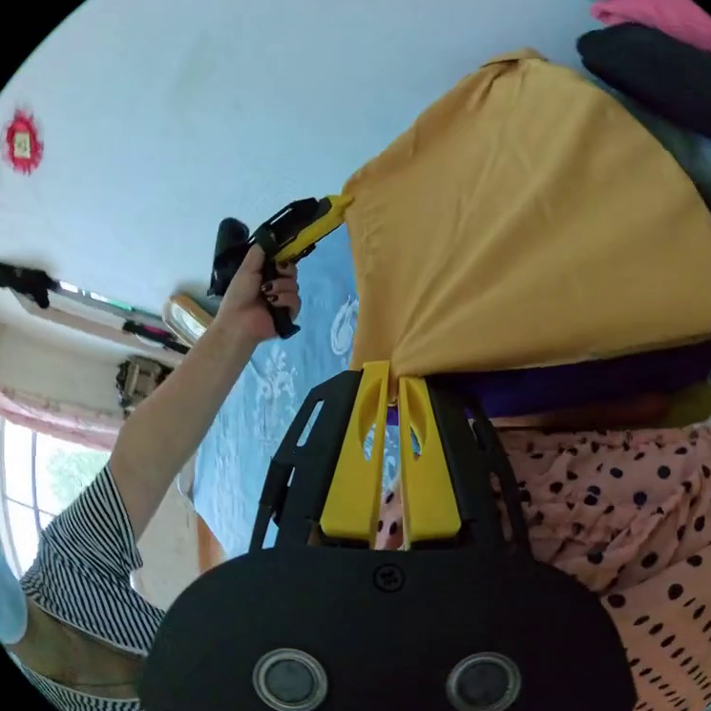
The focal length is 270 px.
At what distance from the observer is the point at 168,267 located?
123.9 centimetres

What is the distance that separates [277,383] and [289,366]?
0.298 ft

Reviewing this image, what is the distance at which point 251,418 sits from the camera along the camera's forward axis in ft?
3.397

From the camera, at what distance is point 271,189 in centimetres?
82.5

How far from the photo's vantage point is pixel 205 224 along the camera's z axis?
98.0 cm

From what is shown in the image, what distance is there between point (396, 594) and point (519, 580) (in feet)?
0.087

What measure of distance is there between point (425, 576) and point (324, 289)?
2.735 feet

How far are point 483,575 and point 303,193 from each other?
3.317ft

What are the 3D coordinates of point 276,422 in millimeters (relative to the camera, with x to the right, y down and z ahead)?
(-267, 216, 854)

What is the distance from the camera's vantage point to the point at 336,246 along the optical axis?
33.45 inches

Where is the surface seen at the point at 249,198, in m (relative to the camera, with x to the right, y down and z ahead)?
(-0.404, -0.574, 0.865)

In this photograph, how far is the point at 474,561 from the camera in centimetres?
4.2

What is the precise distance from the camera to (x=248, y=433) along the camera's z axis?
1032mm

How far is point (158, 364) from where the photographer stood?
10.333 ft

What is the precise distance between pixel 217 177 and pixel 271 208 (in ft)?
0.798

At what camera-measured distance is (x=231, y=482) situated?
1.086 metres

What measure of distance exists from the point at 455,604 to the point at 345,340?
0.645 m

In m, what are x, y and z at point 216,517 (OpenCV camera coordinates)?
(-0.785, 0.848, 1.185)
